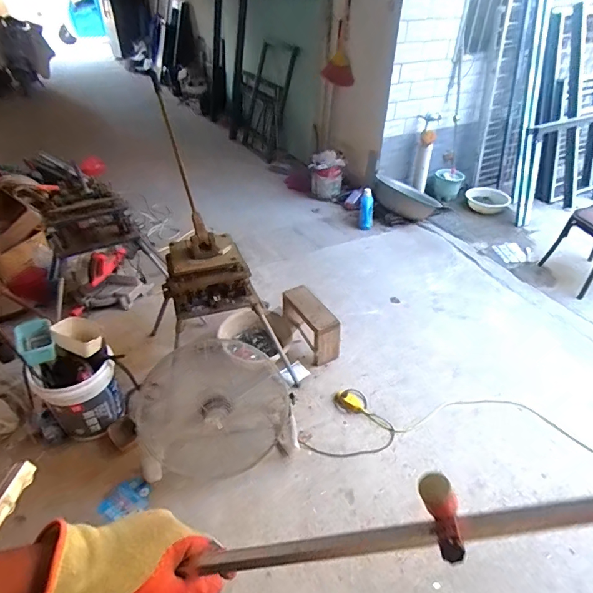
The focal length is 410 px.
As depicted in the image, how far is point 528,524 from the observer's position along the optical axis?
1.148 feet

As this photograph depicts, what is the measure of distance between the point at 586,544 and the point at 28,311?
2942 mm

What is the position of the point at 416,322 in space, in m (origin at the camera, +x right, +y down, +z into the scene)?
(0.691, 0.150, 2.397)

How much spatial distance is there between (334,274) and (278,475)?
138.8cm

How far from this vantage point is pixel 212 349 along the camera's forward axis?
62.89 inches

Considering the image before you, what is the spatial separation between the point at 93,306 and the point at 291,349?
1148 millimetres

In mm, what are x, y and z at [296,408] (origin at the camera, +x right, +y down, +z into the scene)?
(1, 507, 1875)

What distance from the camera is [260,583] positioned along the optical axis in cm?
139.6

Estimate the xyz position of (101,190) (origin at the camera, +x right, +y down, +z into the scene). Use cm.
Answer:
(-92.7, -50.6, 197.0)

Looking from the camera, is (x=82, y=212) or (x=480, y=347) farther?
(x=480, y=347)

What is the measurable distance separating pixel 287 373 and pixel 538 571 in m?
1.222

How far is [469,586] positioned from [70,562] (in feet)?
4.829

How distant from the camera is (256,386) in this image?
194.7cm

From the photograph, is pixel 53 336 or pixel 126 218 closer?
pixel 53 336

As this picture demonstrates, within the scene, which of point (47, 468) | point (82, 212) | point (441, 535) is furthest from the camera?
point (82, 212)

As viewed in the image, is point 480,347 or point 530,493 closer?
point 530,493

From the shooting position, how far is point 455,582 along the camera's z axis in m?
1.402

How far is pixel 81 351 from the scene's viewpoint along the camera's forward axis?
1.650m

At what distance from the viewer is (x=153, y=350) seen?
2305mm

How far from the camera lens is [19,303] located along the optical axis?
240.2cm

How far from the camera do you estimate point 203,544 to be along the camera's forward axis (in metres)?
0.457

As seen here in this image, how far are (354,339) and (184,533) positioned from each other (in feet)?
6.238

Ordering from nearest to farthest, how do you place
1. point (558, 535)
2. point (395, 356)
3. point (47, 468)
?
point (558, 535)
point (47, 468)
point (395, 356)
